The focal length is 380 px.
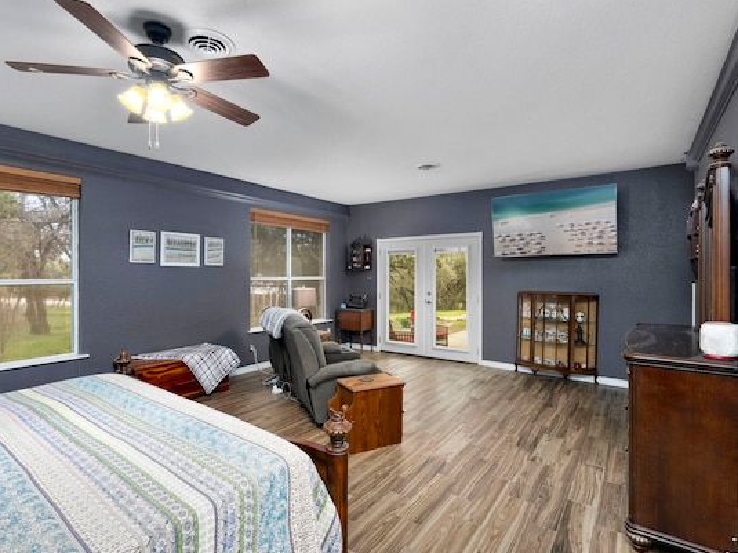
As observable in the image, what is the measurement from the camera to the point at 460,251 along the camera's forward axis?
5.84m

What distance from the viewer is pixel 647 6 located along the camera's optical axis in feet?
5.80

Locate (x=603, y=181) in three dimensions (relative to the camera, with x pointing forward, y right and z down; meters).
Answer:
(4.76, 2.76, -1.13)

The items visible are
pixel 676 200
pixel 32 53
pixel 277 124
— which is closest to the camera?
pixel 32 53

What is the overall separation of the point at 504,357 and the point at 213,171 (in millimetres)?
4546

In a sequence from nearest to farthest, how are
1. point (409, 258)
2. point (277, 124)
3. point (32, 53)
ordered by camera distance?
point (32, 53), point (277, 124), point (409, 258)

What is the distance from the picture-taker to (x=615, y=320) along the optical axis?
473 centimetres

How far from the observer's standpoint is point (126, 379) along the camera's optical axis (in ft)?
7.42

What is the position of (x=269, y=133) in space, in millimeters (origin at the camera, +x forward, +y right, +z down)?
(3190, -852, -1220)

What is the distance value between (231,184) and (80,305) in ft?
7.19

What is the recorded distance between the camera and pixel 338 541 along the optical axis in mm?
1462

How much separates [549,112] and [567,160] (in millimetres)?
1508

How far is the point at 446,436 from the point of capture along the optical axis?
128 inches

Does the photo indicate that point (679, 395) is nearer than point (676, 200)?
Yes

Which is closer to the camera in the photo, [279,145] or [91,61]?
[91,61]

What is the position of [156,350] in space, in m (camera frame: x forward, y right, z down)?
(4.04, -2.34, 0.82)

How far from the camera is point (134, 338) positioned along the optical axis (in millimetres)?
3838

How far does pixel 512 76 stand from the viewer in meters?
2.34

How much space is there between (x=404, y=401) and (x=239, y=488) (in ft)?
10.2

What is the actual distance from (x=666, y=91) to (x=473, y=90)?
125 cm

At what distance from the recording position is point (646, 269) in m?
4.57

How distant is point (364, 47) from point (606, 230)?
12.6 feet

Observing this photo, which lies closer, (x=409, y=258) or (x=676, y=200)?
(x=676, y=200)
